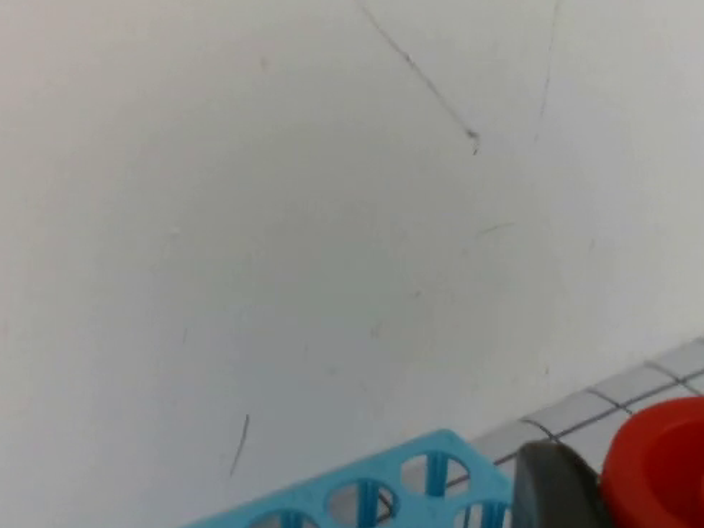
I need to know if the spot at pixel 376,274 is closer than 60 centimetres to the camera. Yes
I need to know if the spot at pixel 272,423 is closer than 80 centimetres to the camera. Yes
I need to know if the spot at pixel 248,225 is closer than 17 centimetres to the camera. No
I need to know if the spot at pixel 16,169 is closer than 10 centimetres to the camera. No
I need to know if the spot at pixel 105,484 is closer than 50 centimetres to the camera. Yes
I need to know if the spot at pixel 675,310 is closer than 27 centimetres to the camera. No
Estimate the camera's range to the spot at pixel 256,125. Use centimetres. 30.2
